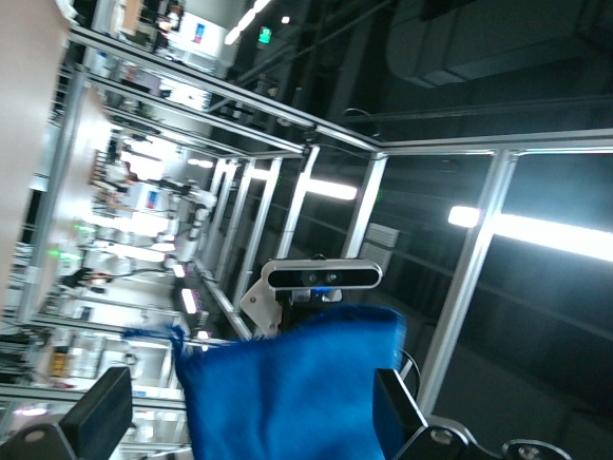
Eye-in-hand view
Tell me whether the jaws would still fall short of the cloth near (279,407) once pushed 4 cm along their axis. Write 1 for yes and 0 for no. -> 1
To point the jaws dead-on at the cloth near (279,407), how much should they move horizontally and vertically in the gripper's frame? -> Right: 1.0 cm, down: 4.2 cm
